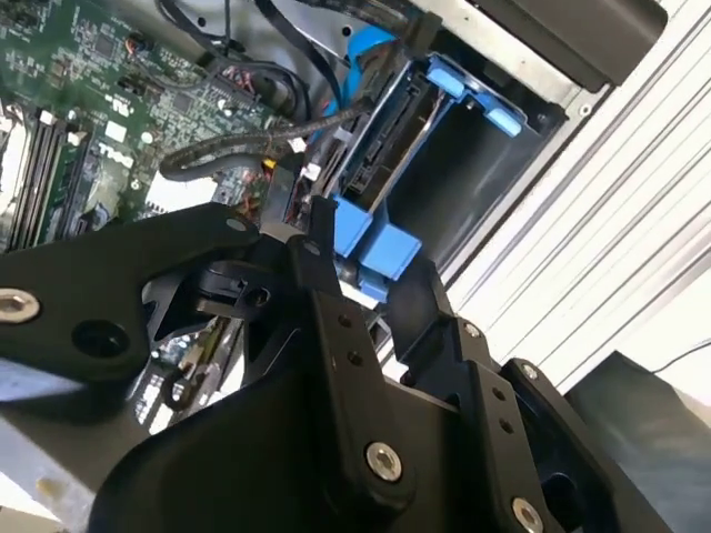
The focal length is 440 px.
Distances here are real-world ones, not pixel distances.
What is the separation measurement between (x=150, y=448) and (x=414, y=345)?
0.276 ft

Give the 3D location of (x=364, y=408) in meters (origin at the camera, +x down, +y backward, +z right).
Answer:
(0.024, -0.073, 0.002)

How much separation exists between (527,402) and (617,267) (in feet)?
1.151

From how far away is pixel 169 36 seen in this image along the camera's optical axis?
306 mm

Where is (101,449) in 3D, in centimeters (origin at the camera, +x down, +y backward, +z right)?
(2.7, -6.4, -3.7)

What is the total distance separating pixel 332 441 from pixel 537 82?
0.534ft

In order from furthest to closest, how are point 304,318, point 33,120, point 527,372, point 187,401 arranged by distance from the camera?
1. point 187,401
2. point 33,120
3. point 527,372
4. point 304,318

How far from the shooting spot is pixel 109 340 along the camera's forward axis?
0.235 ft

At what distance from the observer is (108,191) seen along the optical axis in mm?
352

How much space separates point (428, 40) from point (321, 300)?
0.336ft

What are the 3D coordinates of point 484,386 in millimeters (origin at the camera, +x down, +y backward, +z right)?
(26, -95, 28)

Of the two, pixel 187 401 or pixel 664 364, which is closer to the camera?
pixel 187 401

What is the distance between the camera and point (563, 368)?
18.12 inches

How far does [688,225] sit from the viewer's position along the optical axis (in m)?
0.377

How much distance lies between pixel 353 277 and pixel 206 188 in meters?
0.175

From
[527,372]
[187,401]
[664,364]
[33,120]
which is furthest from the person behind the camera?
[664,364]

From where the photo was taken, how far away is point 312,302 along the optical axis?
92mm

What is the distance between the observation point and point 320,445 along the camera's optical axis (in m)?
0.069

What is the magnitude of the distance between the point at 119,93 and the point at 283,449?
0.332m

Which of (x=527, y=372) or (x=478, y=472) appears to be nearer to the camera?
(x=478, y=472)

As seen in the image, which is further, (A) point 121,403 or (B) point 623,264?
(B) point 623,264

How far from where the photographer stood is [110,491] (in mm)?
54

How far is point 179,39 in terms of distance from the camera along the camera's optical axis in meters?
0.306
